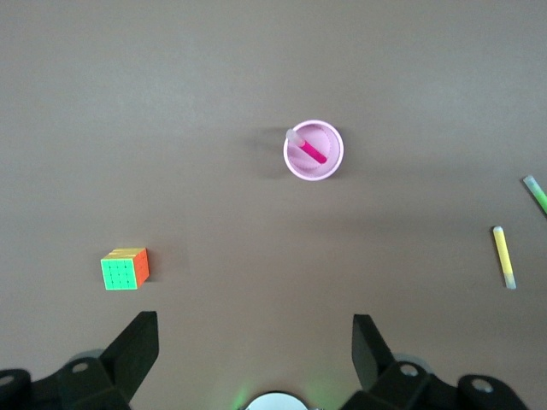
Query: Compute the distance along the gripper's forward axis from the finger tips to the pink marker.
1. 72.1 centimeters
2. 32.9 centimeters
Result: 2.
Query: What lateral offset separates the pink marker from the gripper's fingertips?
1. left by 3.5 centimeters
2. right by 3.5 centimeters
Result: 2.
Query: To have my jaws aim straight at the pink marker, which way in my camera view: up or down?
1. down
2. up
Result: 2.
